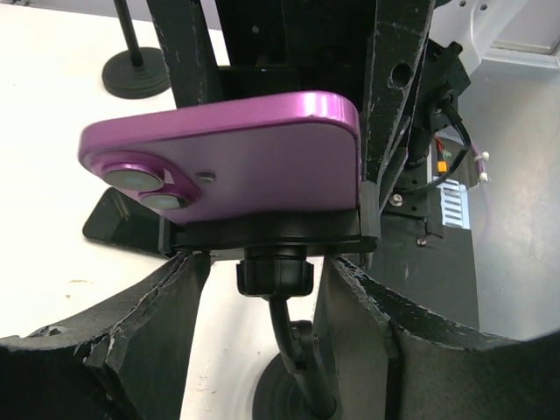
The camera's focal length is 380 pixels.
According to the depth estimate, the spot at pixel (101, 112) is 0.503 meters from the camera.
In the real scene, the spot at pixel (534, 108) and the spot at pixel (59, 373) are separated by 0.646 meters, point to point.
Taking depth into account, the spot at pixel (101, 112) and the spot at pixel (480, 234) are 0.490 meters apart.
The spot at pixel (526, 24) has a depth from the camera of 0.605 meters.
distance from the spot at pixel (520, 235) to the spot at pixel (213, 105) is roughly 0.422 meters
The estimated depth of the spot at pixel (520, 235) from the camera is 0.410 meters.
